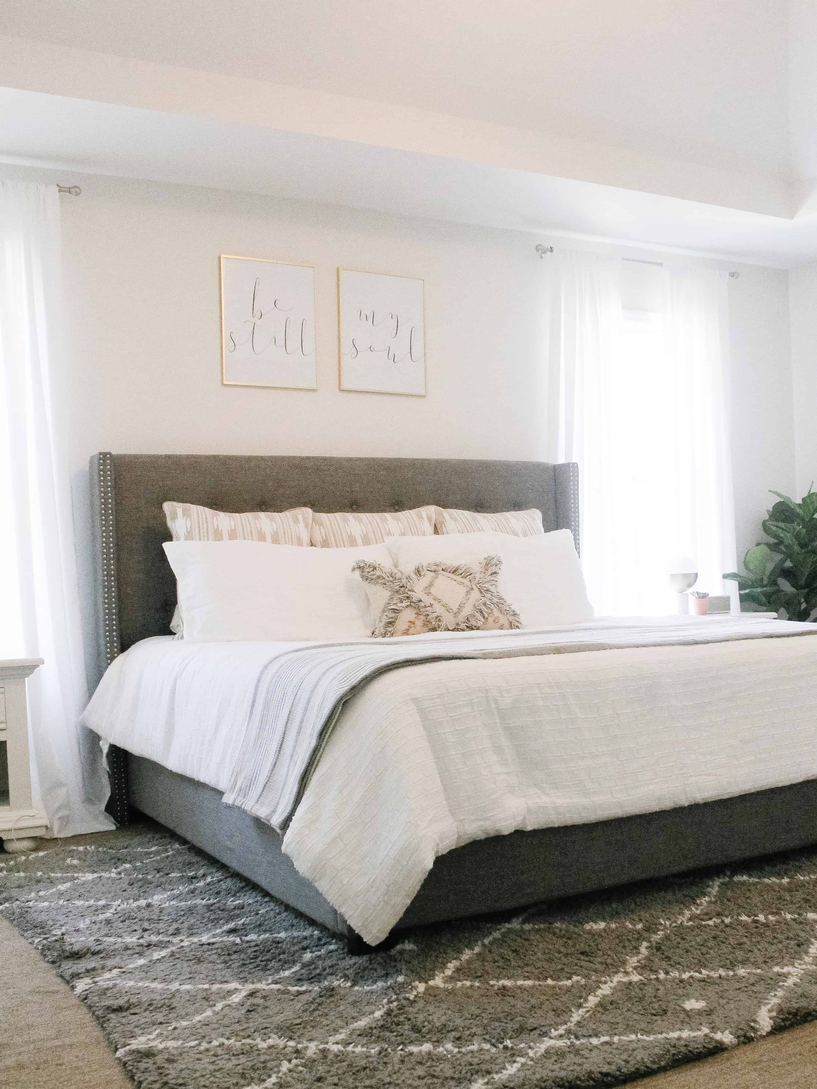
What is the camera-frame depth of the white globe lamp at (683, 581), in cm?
467.6
